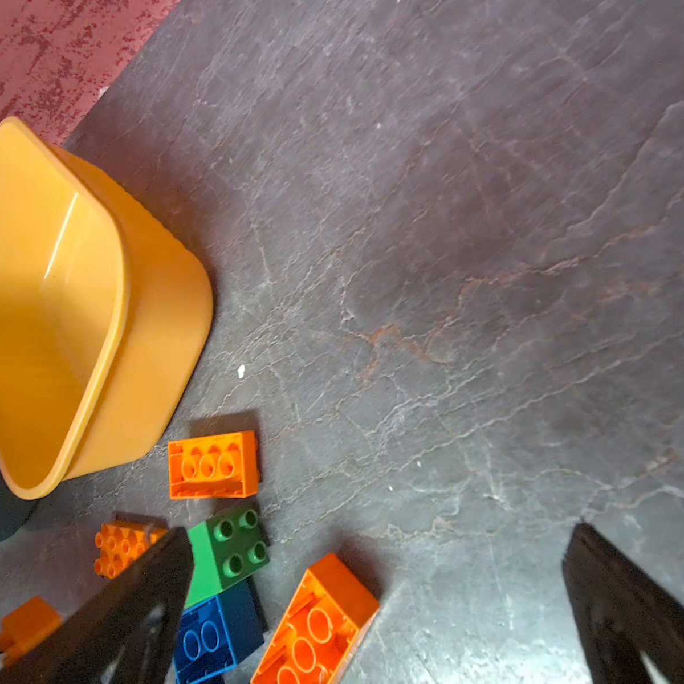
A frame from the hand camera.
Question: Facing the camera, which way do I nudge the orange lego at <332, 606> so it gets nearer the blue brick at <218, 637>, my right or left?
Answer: Right

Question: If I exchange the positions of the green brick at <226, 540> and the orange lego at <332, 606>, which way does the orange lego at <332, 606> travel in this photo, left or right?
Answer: Left

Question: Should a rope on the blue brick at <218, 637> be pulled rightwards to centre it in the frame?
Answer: Yes

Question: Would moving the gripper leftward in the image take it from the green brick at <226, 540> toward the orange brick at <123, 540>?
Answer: Yes

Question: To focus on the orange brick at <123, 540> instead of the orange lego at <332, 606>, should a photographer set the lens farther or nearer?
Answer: Farther

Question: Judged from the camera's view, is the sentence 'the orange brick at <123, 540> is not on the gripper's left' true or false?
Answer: False

